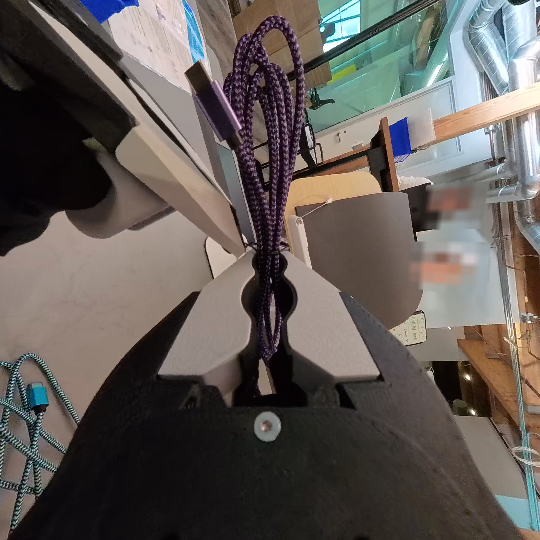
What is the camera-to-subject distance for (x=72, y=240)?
23.4 cm

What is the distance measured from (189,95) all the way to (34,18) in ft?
1.673

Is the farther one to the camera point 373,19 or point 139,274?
point 373,19

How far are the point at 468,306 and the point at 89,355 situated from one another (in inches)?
207.15

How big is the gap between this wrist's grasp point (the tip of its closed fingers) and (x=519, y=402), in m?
5.982

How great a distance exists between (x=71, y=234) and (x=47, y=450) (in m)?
0.194

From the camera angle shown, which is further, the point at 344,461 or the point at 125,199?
the point at 125,199

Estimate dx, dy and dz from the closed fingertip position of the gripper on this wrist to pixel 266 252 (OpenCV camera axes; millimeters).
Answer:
(-2, 6, -38)

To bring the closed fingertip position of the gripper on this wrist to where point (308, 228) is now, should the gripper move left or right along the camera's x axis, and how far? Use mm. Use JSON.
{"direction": "right", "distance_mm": 68}

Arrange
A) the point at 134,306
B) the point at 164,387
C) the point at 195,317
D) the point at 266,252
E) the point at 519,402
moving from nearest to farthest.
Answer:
the point at 164,387 → the point at 195,317 → the point at 266,252 → the point at 134,306 → the point at 519,402

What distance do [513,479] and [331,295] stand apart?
7672 millimetres

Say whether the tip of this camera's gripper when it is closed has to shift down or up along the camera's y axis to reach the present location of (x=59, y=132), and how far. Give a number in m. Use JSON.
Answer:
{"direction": "up", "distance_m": 0.033}

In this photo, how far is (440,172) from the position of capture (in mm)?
3250

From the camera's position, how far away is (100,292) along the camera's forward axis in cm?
24.8

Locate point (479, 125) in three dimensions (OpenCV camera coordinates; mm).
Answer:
(1899, -1306, 2049)

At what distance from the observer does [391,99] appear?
12.647 ft

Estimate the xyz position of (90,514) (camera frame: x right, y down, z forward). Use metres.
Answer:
(-0.030, 0.041, 0.038)

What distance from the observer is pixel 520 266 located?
124.84 inches

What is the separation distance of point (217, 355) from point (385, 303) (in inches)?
19.21

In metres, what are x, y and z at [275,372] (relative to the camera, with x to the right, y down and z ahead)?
(0.002, 0.041, 0.091)

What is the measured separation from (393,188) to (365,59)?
4.190 metres

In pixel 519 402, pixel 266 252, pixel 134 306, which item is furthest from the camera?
pixel 519 402

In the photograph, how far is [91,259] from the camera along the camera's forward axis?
24.7 cm

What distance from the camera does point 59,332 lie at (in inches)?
8.30

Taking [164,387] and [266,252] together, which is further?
[266,252]

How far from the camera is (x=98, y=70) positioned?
0.257 feet

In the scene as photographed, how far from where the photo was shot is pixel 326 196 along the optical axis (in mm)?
427
